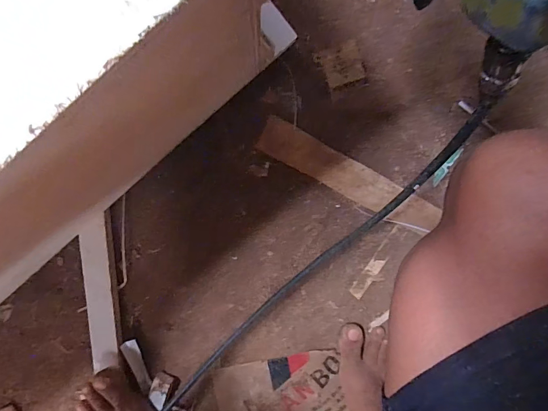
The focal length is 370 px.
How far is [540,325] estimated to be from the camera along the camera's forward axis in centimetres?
16.9

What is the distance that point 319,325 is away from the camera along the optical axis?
0.511m

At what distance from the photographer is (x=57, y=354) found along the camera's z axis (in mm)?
489

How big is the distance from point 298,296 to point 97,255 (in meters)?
0.262

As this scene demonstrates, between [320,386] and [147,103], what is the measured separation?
0.430 m

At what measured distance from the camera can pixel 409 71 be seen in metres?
0.434

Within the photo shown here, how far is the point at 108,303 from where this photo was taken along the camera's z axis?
0.467 m

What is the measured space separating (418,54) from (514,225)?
0.311 meters

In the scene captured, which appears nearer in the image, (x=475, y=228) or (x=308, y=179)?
(x=475, y=228)

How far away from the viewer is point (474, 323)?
0.616 ft

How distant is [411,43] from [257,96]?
18.1 cm

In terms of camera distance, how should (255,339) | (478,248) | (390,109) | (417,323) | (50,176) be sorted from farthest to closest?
(255,339), (390,109), (50,176), (417,323), (478,248)

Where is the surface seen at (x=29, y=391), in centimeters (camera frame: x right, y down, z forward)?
(-33.2, 25.2, 49.6)

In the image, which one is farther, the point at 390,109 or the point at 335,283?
the point at 335,283

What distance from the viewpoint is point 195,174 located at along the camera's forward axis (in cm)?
46.3

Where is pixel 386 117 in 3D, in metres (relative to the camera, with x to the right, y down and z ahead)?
(0.137, -0.107, 0.457)

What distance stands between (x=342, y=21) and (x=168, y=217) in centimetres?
31.5

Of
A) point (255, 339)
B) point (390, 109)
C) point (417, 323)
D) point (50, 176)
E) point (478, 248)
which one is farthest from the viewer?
point (255, 339)

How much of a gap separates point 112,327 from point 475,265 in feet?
1.440

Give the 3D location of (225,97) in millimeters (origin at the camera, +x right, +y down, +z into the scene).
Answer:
(-56, -123, 424)

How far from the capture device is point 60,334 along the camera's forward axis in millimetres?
486

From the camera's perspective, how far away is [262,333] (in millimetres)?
500

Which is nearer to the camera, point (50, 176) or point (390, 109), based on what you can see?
point (50, 176)
